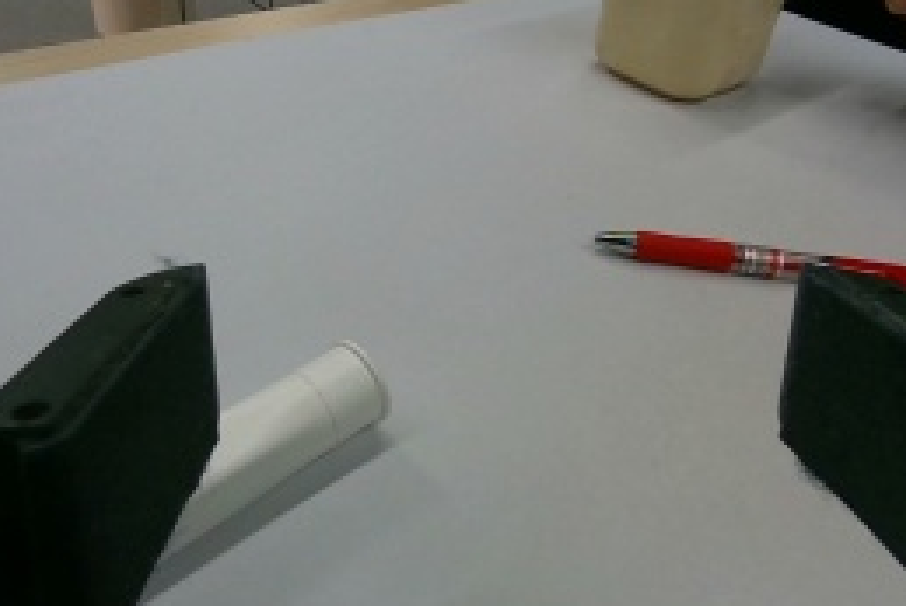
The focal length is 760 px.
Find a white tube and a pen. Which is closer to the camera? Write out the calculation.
White tube: at (323, 401), depth ≈ 20.7 cm
Pen: at (704, 253), depth ≈ 30.4 cm
Depths: 20.7 < 30.4
Closer to the camera: white tube
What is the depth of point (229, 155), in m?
0.353
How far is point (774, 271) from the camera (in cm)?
30.4
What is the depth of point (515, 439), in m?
0.230
